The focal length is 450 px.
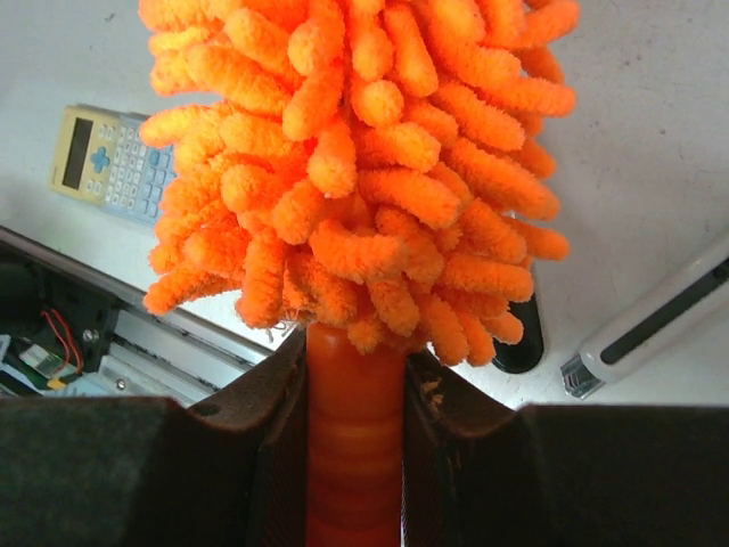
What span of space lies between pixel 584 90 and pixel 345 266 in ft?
0.809

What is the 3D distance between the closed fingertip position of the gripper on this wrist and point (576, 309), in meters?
0.168

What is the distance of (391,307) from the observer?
3.50 inches

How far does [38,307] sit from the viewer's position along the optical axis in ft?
1.289

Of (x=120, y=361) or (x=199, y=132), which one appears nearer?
(x=199, y=132)

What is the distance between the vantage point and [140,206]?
356 millimetres

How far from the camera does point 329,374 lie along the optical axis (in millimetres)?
103

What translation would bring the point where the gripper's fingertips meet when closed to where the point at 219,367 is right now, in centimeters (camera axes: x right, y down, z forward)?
(-11.0, 5.2, 20.0)

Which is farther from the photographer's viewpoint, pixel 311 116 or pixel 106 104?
pixel 106 104

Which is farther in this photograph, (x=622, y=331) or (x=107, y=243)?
(x=107, y=243)

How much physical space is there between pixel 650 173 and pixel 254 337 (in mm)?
278

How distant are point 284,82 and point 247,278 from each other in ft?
0.123

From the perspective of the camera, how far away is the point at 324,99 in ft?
0.267

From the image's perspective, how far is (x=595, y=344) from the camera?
250 millimetres

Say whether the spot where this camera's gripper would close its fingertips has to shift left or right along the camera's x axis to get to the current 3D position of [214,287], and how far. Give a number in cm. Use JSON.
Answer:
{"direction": "left", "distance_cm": 3.0}

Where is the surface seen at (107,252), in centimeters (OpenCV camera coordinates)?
(-22.3, -2.3, 39.1)

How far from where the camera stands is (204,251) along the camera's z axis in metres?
0.084

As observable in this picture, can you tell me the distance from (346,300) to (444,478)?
0.123 feet

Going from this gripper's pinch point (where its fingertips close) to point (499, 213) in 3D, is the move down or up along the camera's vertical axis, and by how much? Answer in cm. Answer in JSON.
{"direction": "up", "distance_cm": 3.2}

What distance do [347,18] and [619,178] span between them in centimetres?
22.5

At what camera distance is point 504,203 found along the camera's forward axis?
95 mm

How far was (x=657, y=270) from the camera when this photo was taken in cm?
24.7

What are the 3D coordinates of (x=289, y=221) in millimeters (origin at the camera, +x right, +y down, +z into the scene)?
(-13, -10, 80)

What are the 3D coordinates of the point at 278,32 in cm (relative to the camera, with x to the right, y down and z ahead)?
(-1.5, -4.4, 8.1)

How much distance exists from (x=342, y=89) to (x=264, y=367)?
63 mm

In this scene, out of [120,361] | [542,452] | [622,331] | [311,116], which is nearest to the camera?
[542,452]

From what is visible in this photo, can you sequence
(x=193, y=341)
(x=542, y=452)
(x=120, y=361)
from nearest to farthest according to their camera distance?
(x=542, y=452)
(x=193, y=341)
(x=120, y=361)
